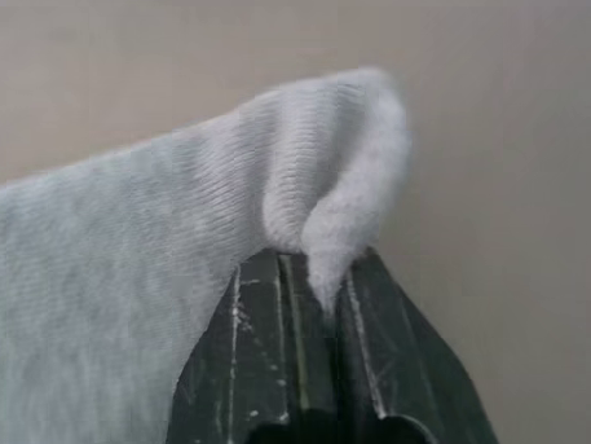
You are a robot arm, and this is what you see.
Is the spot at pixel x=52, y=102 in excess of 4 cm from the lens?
Yes.

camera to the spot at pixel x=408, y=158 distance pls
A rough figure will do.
9 cm, roughly.

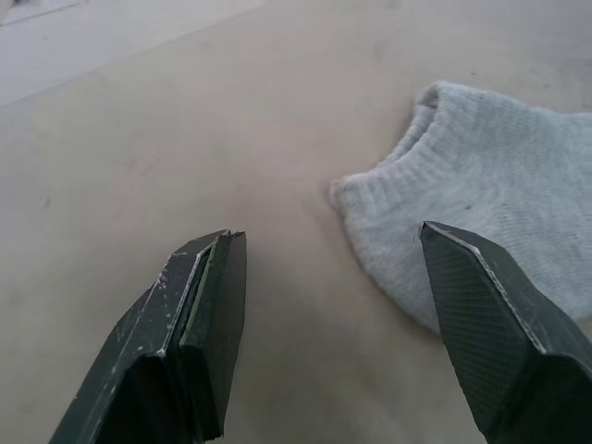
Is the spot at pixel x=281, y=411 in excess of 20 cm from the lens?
No.

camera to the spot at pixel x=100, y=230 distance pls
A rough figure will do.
10 cm, roughly.

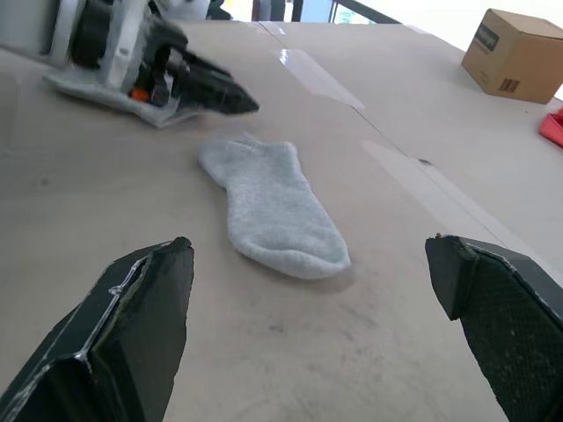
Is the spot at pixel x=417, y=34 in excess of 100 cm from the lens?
No.

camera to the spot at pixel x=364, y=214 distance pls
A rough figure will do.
28 cm, roughly.

